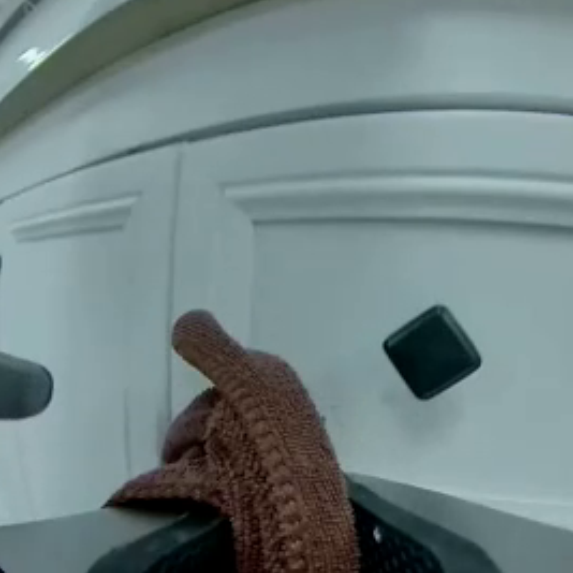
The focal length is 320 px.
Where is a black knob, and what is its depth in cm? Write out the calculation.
Position in the image: (434, 353)
Edge pixels: (400, 374), (464, 331)
Size in the image = sqrt((464 - 400)^2 + (374 - 331)^2) = 77 px
Real size: about 2.9 cm
Distance from the camera = focal length * real size / size in the image = 320 * 2.9 / 77 = 12.1 cm
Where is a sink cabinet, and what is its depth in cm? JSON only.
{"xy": [501, 254], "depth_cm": 11.7}
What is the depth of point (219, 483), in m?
0.07
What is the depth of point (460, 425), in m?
0.13
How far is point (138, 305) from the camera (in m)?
0.18
